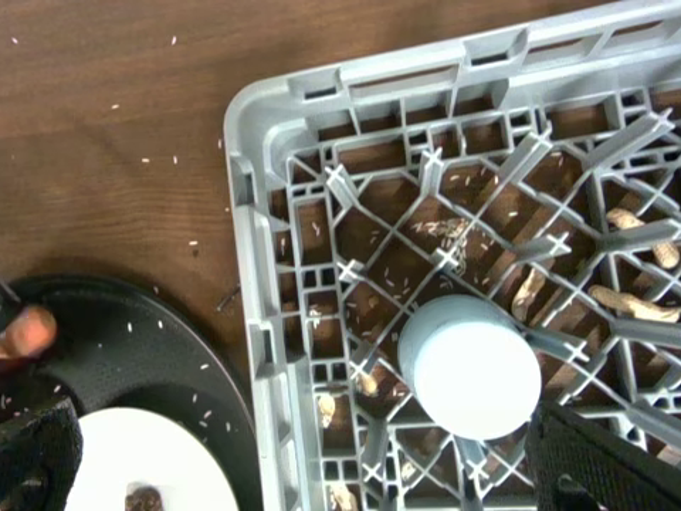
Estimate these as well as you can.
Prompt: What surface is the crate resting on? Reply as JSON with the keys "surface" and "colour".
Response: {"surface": "wooden tabletop or floor", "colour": "brown"}

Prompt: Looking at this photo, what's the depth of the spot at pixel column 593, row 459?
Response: roughly 3.0 inches

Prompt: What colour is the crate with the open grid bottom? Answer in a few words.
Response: Light grey.

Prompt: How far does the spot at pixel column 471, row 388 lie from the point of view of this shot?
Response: roughly 8.7 inches

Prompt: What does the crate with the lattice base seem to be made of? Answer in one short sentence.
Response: It seems to be made of plastic.

